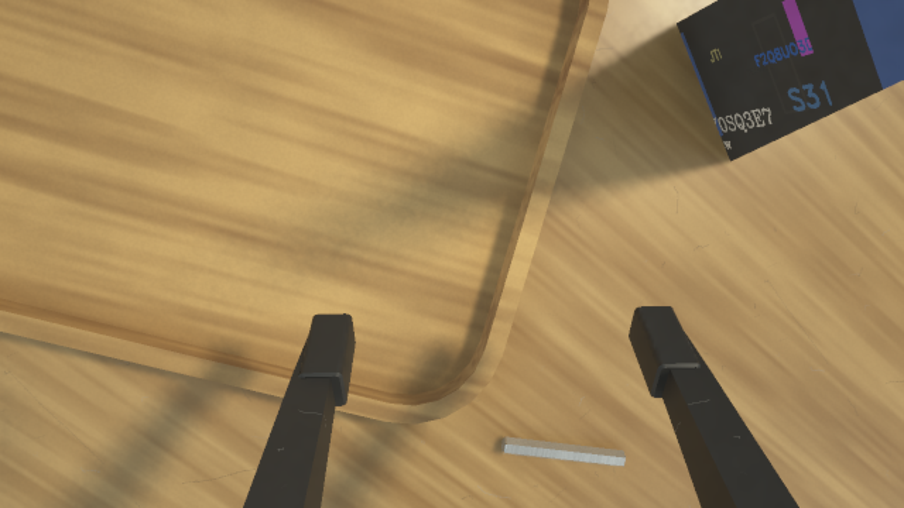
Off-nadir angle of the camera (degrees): 9
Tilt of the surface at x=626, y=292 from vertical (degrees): 90
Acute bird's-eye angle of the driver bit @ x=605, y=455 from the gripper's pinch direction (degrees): 11
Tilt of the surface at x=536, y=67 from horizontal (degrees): 0
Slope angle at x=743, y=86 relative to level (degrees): 90
